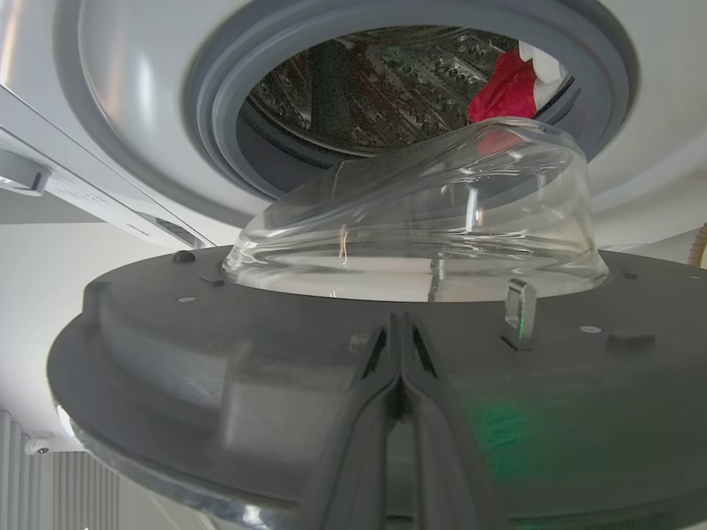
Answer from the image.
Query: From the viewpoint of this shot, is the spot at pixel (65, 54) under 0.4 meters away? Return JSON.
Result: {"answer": true}
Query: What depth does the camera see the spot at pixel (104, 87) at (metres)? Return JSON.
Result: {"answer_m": 0.240}
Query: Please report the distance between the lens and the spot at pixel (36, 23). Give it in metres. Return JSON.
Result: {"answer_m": 0.192}
